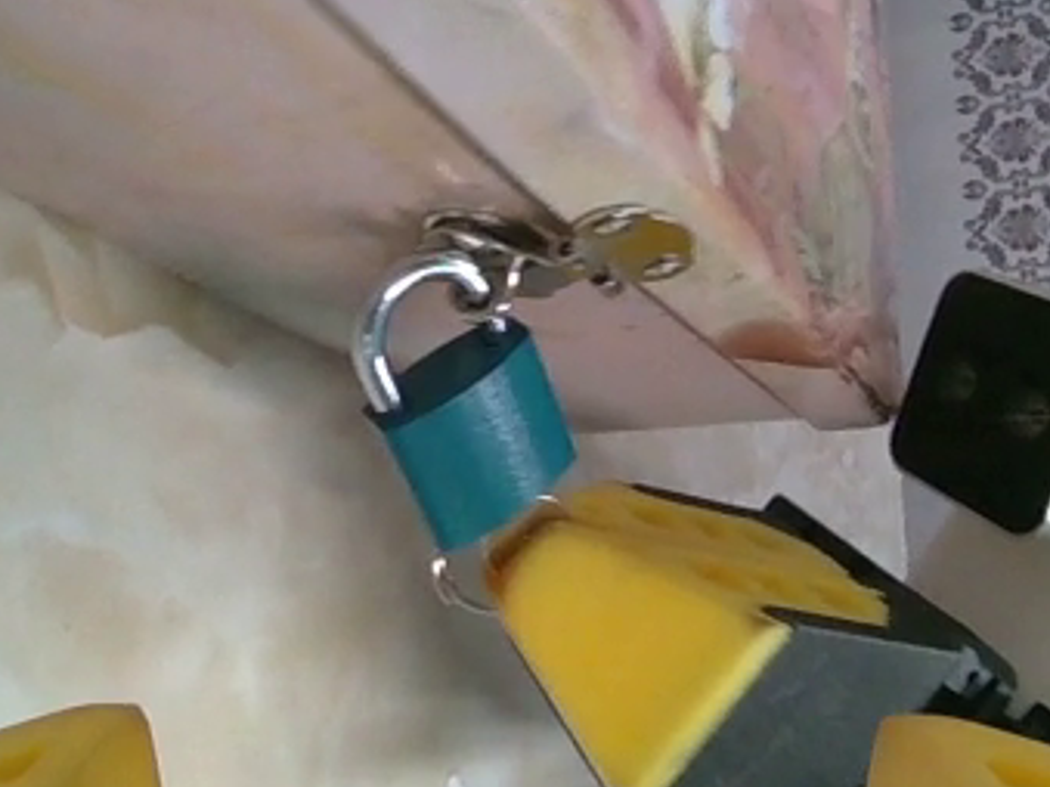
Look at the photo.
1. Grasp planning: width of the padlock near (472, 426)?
Probably around 2.4 cm.
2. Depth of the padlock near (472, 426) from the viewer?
16.2 cm from the camera.
